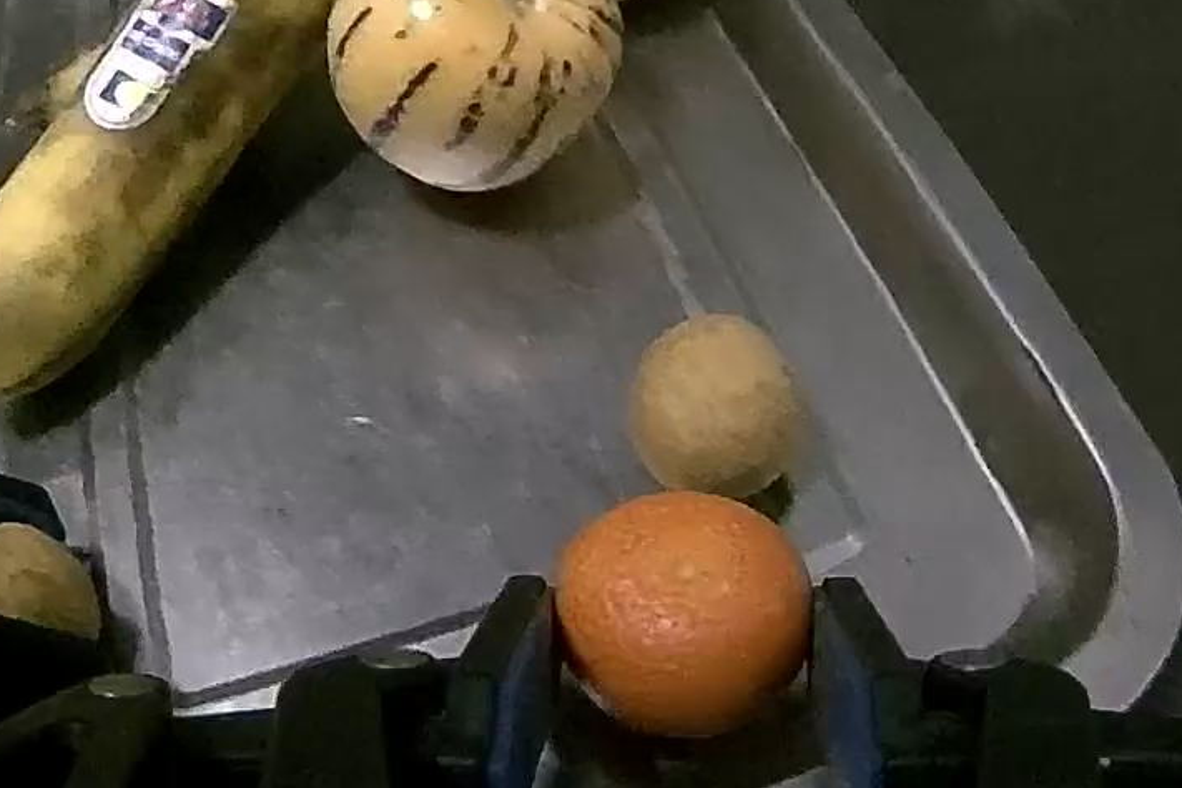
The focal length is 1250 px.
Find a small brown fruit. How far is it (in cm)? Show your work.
Position in the image: (715, 406)
Edges: (633, 383), (811, 433)
Size in pixels = √((811 - 633)² + (433 - 383)²) = 185 px
Real size ≈ 2.7 cm
Depth = focal length × real size / size in pixels = 1250 × 2.7 / 185 = 18.2 cm
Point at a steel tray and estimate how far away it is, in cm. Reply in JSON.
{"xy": [1019, 381], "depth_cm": 19.0}
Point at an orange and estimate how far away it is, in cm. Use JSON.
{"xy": [682, 614], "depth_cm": 13.3}
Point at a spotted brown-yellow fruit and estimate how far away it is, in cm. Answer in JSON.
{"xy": [17, 581], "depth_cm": 15.6}
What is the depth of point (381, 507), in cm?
19.1
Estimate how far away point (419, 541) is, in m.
0.187
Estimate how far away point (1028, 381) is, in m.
0.189
